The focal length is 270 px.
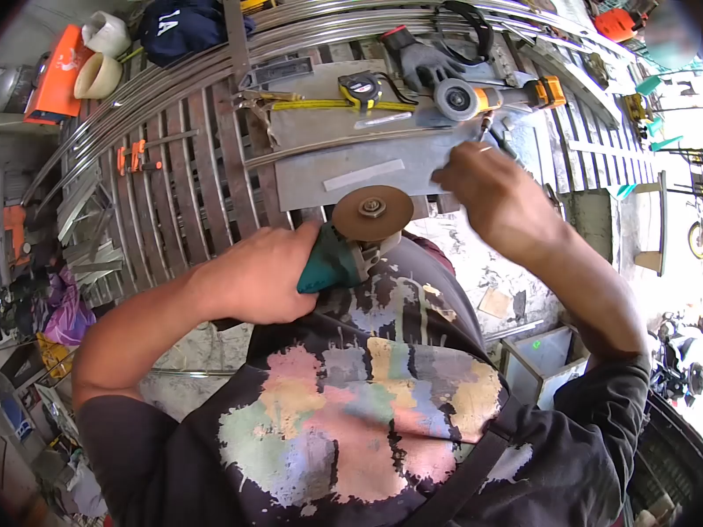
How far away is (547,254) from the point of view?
0.198 meters

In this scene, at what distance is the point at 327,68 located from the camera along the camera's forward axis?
50.1 centimetres

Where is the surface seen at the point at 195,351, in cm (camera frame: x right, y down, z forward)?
(-110.8, 62.5, 162.0)

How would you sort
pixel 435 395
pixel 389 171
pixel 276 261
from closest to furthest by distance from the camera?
pixel 435 395 < pixel 276 261 < pixel 389 171

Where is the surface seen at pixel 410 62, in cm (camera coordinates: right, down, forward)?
(13.6, -45.2, 47.5)

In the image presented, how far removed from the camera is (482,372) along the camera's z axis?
228mm

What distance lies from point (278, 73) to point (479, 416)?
0.705 meters

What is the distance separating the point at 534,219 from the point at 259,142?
55.6cm

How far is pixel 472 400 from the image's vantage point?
199 millimetres

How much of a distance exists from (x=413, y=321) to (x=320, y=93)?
521 millimetres

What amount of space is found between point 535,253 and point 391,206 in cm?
15.8

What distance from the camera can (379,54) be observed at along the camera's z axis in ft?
1.633

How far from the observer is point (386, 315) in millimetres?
287

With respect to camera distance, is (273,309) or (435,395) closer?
(435,395)

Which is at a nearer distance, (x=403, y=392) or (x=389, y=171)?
(x=403, y=392)

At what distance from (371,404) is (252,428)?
3.91 inches

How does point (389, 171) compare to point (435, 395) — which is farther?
point (389, 171)

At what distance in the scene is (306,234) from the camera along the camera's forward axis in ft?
0.955

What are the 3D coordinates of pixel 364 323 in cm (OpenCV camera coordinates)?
(1.4, 6.4, 28.4)

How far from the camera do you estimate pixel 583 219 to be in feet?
4.160

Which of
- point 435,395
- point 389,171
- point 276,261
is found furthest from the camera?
point 389,171

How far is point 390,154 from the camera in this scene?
0.562 m

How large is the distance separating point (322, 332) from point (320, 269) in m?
0.068
